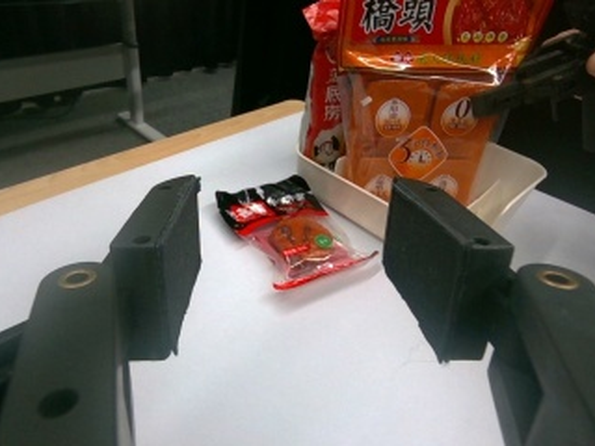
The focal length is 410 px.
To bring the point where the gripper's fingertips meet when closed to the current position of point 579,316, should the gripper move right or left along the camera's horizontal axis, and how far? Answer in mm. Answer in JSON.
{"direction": "right", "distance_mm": 47}

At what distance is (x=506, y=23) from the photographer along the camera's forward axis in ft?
1.237

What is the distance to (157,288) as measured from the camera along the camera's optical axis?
0.076 m

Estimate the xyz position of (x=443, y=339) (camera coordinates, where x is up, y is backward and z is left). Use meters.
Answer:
(-0.024, -0.086, -0.030)

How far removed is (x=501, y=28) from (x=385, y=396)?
0.337 m

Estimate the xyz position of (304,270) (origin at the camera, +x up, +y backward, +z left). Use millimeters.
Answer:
(-43, -367, -5)

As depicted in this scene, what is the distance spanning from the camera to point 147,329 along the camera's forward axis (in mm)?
79

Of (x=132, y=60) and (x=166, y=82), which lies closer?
(x=132, y=60)

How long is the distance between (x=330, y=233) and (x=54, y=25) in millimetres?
2065

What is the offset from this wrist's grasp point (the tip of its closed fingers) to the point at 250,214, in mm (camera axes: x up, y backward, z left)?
(4, -315, 47)

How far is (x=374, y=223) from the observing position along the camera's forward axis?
43.2 centimetres

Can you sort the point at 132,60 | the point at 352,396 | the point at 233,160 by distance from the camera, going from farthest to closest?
the point at 132,60 → the point at 233,160 → the point at 352,396

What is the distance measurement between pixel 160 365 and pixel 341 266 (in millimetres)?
181

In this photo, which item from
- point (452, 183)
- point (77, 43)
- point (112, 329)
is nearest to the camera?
point (112, 329)

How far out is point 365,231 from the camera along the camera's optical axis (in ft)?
1.474

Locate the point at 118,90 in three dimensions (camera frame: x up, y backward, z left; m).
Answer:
(0.775, -2.279, 1.047)

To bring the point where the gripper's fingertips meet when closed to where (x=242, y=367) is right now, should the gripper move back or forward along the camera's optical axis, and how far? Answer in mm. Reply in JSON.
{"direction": "forward", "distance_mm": 188}

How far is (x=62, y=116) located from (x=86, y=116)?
0.113 meters

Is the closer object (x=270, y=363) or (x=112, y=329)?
(x=112, y=329)

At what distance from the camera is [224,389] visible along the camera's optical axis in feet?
0.916

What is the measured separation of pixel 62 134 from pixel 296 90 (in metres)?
1.130

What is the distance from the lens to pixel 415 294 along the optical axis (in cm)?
9.8

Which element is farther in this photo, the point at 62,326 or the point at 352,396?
the point at 352,396

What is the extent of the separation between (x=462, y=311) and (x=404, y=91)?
13.77 inches

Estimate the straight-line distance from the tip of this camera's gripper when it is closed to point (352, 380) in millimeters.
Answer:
234

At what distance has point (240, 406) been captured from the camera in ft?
0.893

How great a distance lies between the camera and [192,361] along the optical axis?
29.2 centimetres
